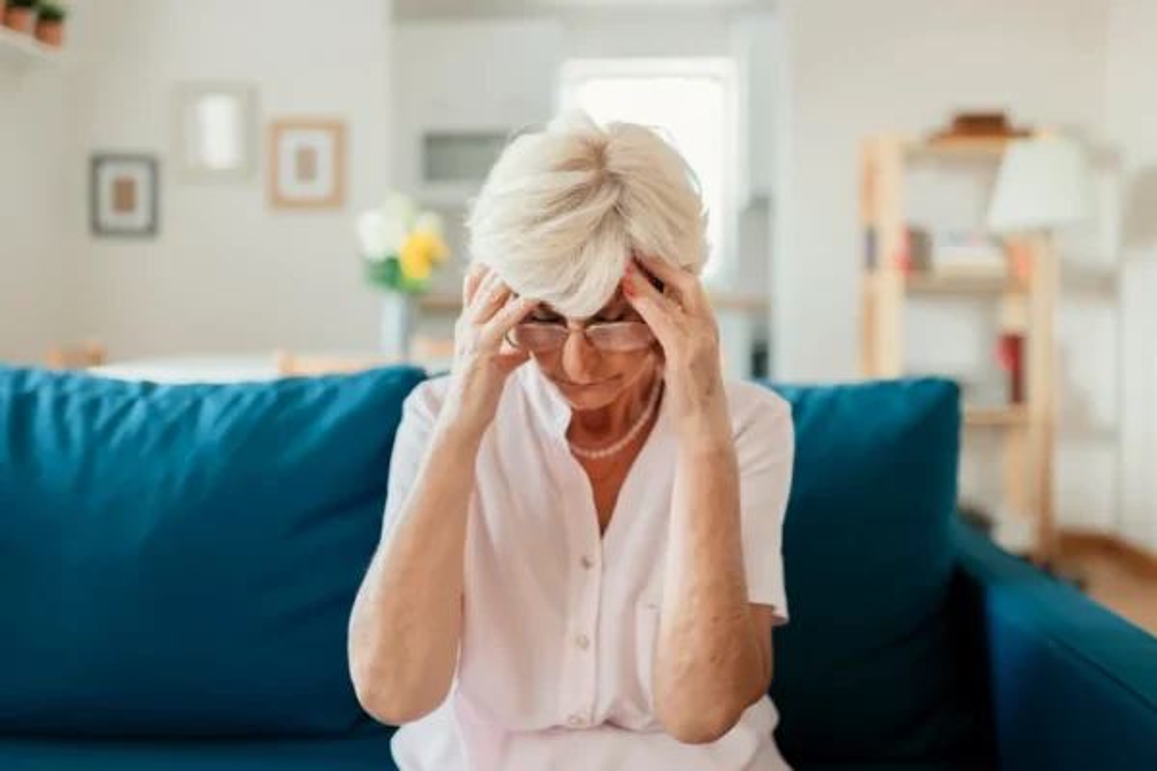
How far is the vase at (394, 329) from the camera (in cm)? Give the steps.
Opposite edges: (398, 291), (394, 360)
Physical size ≈ 22.7 cm
Size in the image = sqrt((398 - 394)^2 + (360 - 291)^2) = 69 px
Focal length ≈ 1200 px
Distance = focal length * physical size / size in the image = 1200 * 22.7 / 69 = 394.8 cm
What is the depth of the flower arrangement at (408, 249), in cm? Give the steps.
Opposite edges: (403, 193), (403, 293)
Physical size ≈ 31.8 cm
Size in the image = 293 - 193 = 100 px
Distance = focal length * physical size / size in the image = 1200 * 31.8 / 100 = 381.6 cm
